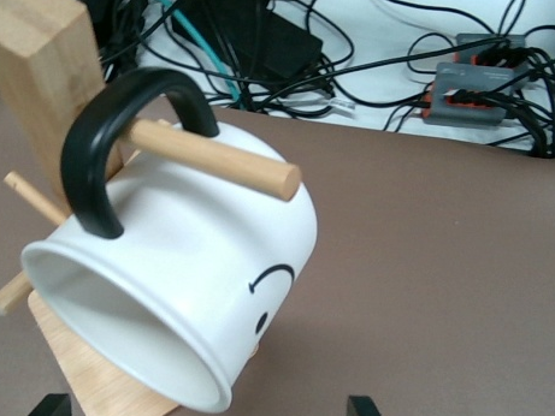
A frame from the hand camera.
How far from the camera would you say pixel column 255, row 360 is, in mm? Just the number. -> 423
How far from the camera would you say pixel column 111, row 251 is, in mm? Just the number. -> 143
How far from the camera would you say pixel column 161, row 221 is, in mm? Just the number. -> 154
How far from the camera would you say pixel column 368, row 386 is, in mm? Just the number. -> 427
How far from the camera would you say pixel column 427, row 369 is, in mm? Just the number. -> 443
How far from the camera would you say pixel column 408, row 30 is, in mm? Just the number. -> 674
